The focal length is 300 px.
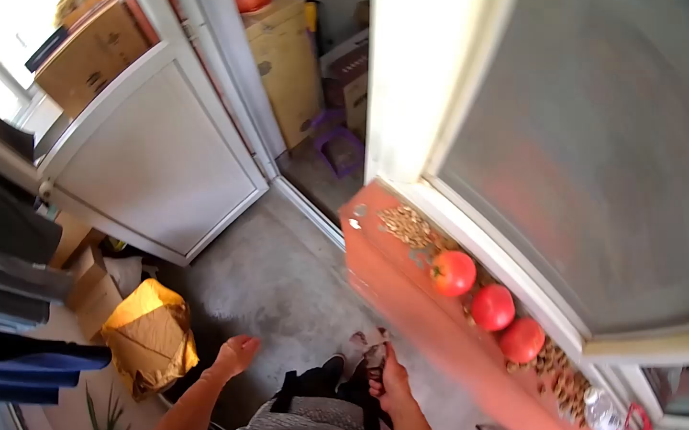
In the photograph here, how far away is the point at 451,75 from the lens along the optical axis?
25.2 centimetres

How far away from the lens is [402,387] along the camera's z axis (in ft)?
1.540

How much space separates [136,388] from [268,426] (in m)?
0.784

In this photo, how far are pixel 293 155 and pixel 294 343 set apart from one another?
3.530ft

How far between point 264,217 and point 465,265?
136.5 centimetres

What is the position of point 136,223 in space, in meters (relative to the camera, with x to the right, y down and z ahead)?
(-0.878, 0.021, 1.023)

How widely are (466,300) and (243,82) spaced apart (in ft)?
3.328

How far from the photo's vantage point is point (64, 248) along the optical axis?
2.589 ft

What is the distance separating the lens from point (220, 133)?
107.9 centimetres

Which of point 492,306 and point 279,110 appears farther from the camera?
point 279,110

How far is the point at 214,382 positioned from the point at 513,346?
1.713 feet

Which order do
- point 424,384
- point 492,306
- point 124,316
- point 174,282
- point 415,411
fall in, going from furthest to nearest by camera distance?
point 174,282
point 424,384
point 124,316
point 415,411
point 492,306

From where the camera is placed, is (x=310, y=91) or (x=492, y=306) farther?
(x=310, y=91)

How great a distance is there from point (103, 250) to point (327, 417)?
133.2cm

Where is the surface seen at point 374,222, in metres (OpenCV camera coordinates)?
(0.052, 0.013, 0.504)

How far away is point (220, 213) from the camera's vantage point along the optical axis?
1436 mm

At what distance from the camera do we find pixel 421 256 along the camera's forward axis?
1.575 feet

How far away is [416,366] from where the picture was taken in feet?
4.354

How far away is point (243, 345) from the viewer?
0.588m

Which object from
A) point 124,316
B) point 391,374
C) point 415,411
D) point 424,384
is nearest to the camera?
point 415,411

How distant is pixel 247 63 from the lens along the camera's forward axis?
0.933 m

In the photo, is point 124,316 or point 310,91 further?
point 310,91

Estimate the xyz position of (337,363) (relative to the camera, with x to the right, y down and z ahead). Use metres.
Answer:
(-0.031, 0.721, 1.298)
